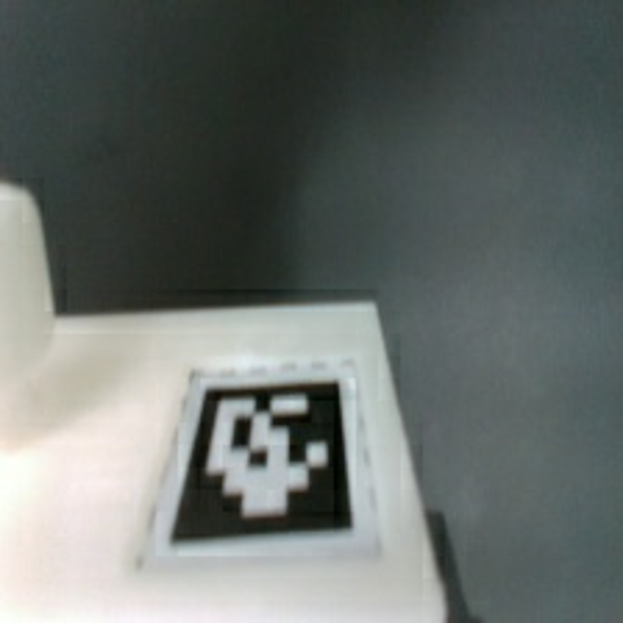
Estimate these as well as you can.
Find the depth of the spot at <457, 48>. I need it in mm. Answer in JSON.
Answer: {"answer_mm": 115}
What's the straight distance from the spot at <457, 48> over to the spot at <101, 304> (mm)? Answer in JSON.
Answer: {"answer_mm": 105}
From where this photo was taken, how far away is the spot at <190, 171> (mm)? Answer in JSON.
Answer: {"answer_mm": 118}
